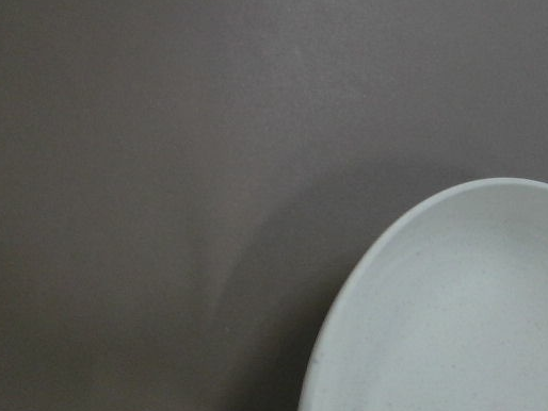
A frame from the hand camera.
**Question:** Find the depth of the point at [85, 277]. Use a full sentence.
**Answer:** From where the picture was taken, the point at [85, 277] is about 6.4 inches away.

**Question:** So how far away from us is the point at [75, 17] in this picture? Use a full sentence.
**Answer:** The picture puts the point at [75, 17] at a depth of 7.2 inches.

**Question:** farther from camera: the point at [138, 76] or the point at [451, 127]? Use a full sentence.
**Answer:** Out of the point at [138, 76] and the point at [451, 127], the one further from the camera is the point at [451, 127].

